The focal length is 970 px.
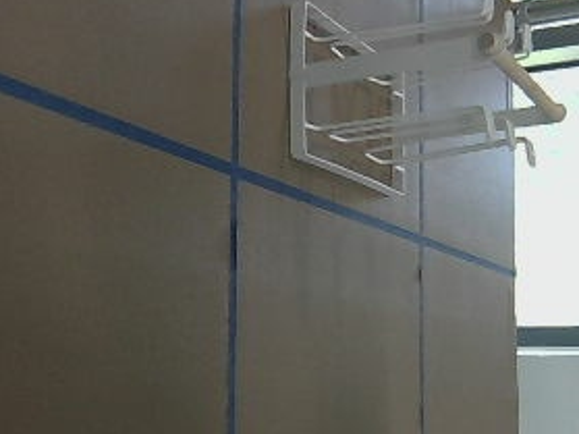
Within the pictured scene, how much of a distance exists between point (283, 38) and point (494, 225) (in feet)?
2.060

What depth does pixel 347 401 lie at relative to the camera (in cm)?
87.7

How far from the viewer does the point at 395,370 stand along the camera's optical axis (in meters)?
0.984

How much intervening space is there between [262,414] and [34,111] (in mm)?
317

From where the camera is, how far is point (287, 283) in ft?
2.588

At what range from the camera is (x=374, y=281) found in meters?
0.954

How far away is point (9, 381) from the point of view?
0.503 meters

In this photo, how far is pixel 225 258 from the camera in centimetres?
70.6

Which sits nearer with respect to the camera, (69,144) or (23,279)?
(23,279)

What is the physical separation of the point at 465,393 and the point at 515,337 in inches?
9.96

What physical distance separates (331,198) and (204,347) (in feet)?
0.813

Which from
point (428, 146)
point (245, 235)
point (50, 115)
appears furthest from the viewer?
point (428, 146)

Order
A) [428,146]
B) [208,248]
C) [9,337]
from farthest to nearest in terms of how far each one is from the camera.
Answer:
[428,146], [208,248], [9,337]

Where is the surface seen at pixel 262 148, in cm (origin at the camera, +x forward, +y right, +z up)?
(76.8, -2.1, 5.4)

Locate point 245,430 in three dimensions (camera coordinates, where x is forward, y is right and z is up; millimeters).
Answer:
(716, -33, -161)

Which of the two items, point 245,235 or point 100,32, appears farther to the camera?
point 245,235

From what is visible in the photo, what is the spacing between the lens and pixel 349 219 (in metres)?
0.907

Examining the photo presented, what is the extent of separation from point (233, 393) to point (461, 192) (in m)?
0.598

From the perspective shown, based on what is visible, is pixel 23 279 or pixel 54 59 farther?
pixel 54 59

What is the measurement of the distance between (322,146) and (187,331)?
0.270 m

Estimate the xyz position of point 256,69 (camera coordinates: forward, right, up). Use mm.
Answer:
(766, -26, 115)

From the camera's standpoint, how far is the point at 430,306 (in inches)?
42.96

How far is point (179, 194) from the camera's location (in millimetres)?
659
